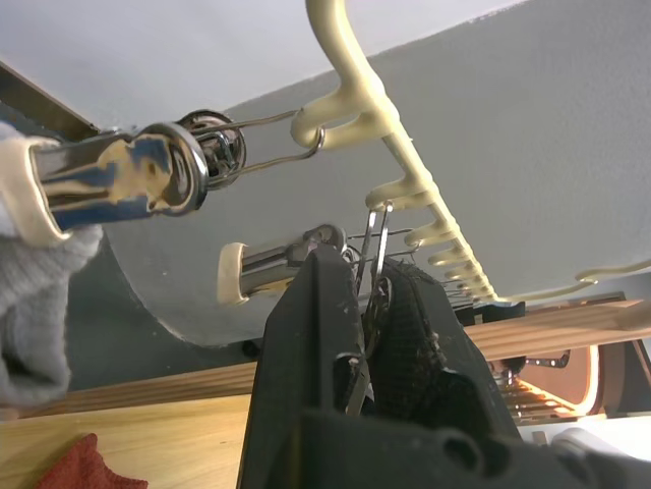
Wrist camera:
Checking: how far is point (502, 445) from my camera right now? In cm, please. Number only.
5.3
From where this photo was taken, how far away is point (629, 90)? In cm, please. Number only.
48.9
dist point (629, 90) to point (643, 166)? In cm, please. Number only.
10.7
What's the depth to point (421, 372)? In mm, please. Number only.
67
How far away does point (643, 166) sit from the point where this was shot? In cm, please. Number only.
52.7
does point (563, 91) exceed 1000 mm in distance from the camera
No
